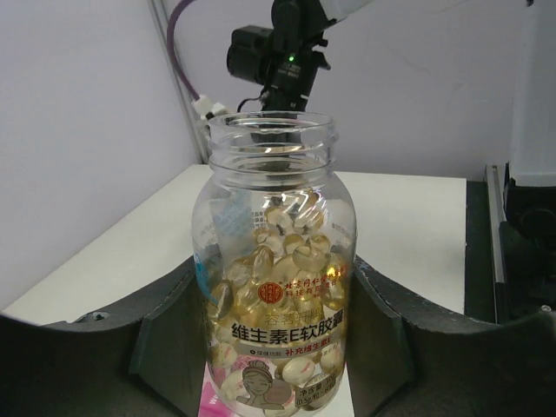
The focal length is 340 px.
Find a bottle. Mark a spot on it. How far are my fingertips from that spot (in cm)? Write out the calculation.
Where the fingertips would meet: pixel (276, 253), depth: about 14.9 cm
Bottle: pixel (274, 229), depth: about 9.1 cm
Forward = object depth - fingertip depth = 9.1 - 14.9 = -5.8 cm
Right of the fingertips: about 0.0 cm
Down from the fingertips: about -1.3 cm
Total distance = sqrt(forward^2 + right^2 + down^2) = sqrt((-5.8)^2 + 0.0^2 + (-1.3)^2) = 5.9 cm
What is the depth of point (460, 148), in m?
0.716
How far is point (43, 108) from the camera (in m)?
0.628
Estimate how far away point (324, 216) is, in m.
0.095
